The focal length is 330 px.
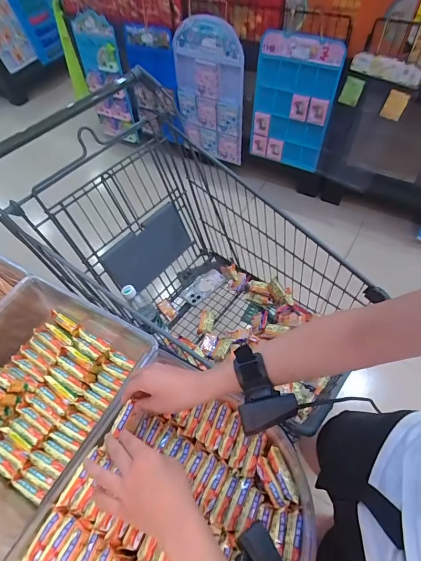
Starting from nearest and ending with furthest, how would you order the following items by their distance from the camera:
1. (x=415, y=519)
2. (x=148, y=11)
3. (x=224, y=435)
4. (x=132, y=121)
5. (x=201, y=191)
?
1. (x=415, y=519)
2. (x=224, y=435)
3. (x=201, y=191)
4. (x=148, y=11)
5. (x=132, y=121)

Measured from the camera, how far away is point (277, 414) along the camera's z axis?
0.382 meters

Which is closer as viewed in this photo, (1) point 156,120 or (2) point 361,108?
(1) point 156,120

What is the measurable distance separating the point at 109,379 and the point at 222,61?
5.014 ft

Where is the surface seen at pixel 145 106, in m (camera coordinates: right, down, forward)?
(-0.371, -0.991, 1.880)

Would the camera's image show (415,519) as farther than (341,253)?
No

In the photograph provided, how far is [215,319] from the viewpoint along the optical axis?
3.254ft

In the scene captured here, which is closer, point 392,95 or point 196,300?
point 196,300

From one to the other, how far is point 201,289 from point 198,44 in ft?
3.969

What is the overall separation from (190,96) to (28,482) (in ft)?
5.772

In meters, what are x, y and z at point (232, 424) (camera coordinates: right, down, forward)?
(0.033, 0.213, 0.491)

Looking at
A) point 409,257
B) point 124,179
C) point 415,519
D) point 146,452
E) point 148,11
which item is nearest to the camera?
point 415,519

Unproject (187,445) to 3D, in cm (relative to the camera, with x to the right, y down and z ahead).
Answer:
(-3.3, 23.7, 47.5)

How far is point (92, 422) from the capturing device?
55.5 cm

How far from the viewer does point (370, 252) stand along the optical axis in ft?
5.580

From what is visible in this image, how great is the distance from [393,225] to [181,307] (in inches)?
48.79

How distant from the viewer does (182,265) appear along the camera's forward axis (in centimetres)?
104.1

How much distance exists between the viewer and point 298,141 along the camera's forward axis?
162.4 cm

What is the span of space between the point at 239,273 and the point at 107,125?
66.96 inches

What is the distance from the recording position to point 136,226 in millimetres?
887

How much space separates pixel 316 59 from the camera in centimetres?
132.3

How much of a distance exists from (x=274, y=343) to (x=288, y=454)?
18.4 centimetres

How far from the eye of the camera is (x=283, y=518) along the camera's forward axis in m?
0.420
